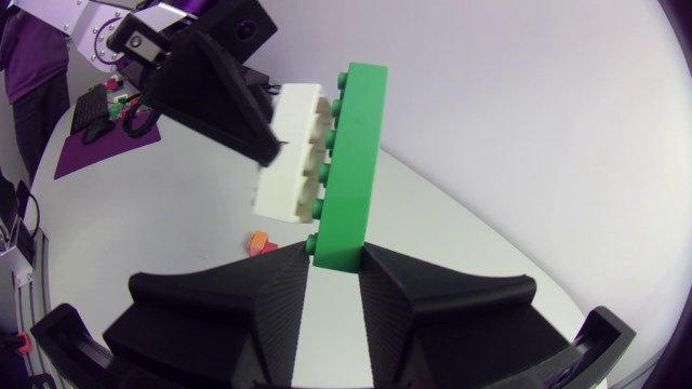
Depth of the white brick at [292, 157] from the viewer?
3.9 in
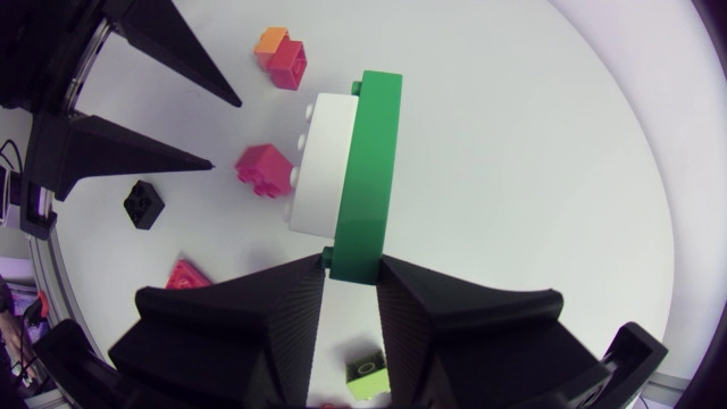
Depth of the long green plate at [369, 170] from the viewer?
4.7 in
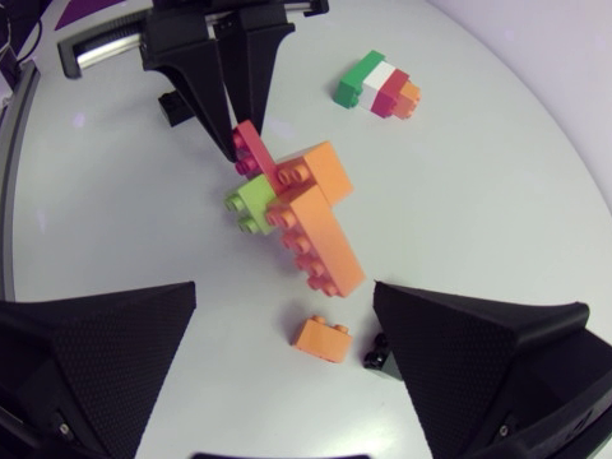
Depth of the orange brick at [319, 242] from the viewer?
5.8 in
